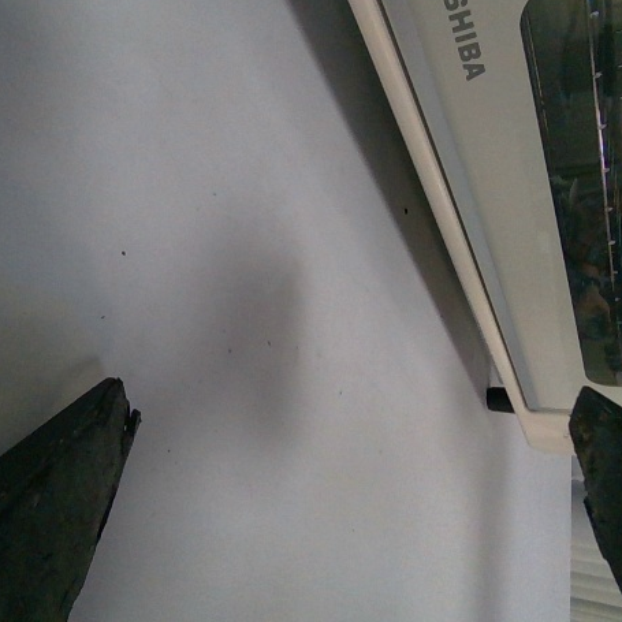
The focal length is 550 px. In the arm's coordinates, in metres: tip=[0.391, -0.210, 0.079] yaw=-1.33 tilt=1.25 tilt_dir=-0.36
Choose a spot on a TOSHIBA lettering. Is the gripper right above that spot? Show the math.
TOSHIBA lettering: at (457, 19)
Where the gripper would land: (164, 430)
Offset right in the image ≈ 0.030 m
Offset up in the image ≈ 0.117 m
Image right, in the arm's axes = (cos(yaw), sin(yaw)) = (cos(-1.33), sin(-1.33)) = (0.238, -0.971)
Image up, in the arm's axes = (-sin(yaw), cos(yaw)) = (0.971, 0.238)
Move = offset right · image right + offset up · image up = 0.030 · (0.238, -0.971) + 0.117 · (0.971, 0.238) = (0.121, -0.001) m
New position = tip + move = (0.391, -0.210) + (0.121, -0.001) = (0.512, -0.211) m
Length of the move = √(0.121² + (-0.001)²) = 0.121 m
Lined up (within 0.02 m)? 0.121 ≥ 0.02, so no
